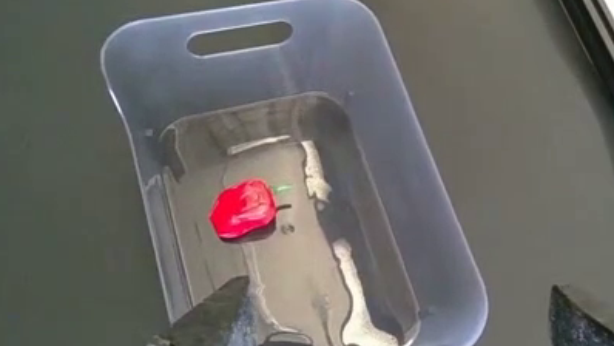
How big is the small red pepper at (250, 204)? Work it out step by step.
True size ≈ 3.8 cm
Endpoints: (212, 222), (271, 195)
Size in the image = √((271 - 212)² + (222 - 195)²) = 65 px
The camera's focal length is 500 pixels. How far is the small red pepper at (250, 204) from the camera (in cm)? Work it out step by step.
Depth = focal length × true size / size in the image = 500 × 3.8 / 65 = 29.2 cm
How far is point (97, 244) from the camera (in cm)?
28.6
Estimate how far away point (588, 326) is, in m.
0.085
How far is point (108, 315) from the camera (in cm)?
27.5
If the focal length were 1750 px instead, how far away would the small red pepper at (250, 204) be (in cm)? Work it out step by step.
Depth = focal length × true size / size in the image = 1750 × 3.8 / 65 = 102.3 cm
